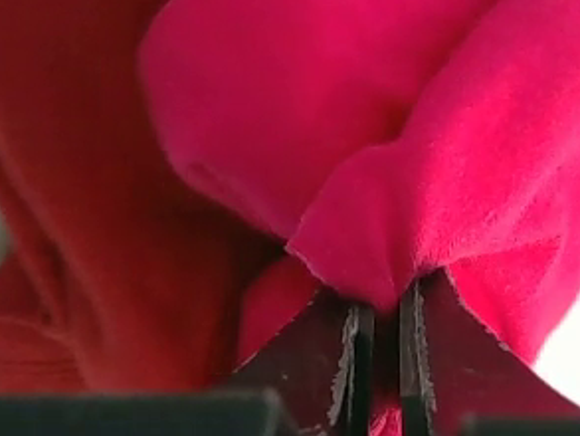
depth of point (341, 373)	8 centimetres
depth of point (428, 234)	12 centimetres
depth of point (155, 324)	16 centimetres
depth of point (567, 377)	65 centimetres
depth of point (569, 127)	14 centimetres
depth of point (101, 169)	17 centimetres
